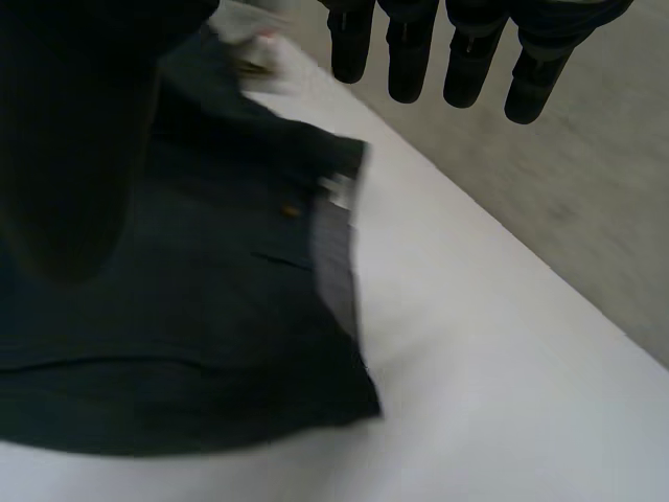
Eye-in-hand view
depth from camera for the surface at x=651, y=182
20.3 in
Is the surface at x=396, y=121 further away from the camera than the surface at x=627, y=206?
yes
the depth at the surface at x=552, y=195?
23.3 in
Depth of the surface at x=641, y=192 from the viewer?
20.6 in
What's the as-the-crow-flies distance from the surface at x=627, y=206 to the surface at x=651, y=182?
1.5 in
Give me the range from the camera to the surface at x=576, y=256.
23.1 in
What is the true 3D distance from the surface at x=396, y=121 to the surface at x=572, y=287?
15.4 in
